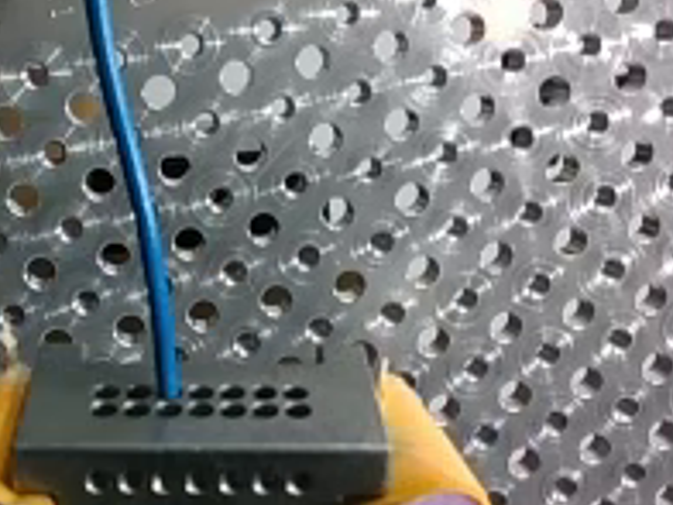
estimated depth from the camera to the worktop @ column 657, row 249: 11.6 inches
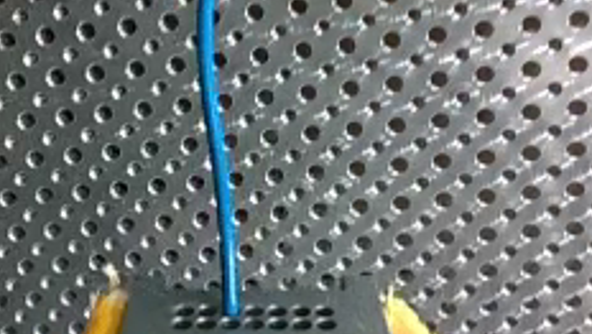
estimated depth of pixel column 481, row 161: 14.8 inches
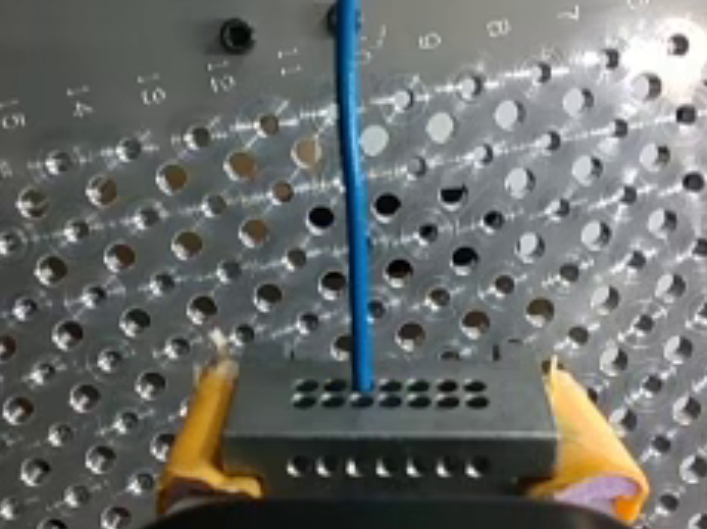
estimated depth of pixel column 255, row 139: 10.5 inches
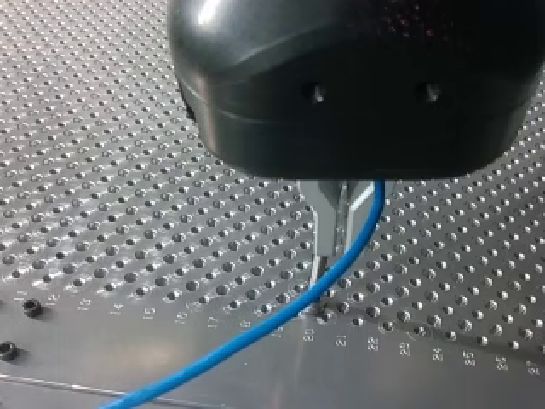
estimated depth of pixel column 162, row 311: 12.8 inches
